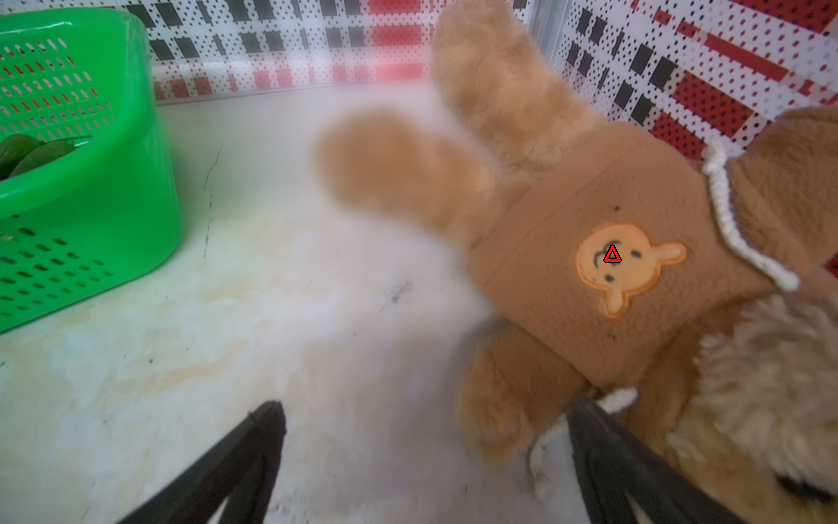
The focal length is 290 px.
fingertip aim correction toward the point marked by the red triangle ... 9 cm right / 3 cm up
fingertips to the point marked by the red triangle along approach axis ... 6 cm
